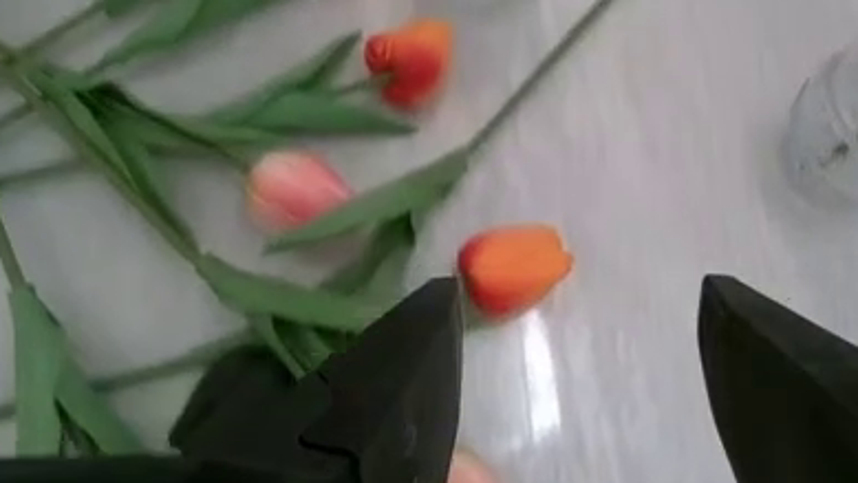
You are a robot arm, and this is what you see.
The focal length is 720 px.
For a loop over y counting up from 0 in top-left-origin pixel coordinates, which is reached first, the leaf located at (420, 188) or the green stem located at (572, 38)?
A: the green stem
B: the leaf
A
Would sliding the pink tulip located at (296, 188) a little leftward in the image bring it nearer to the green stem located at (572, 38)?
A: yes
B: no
B
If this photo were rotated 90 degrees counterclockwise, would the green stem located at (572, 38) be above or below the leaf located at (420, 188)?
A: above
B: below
A
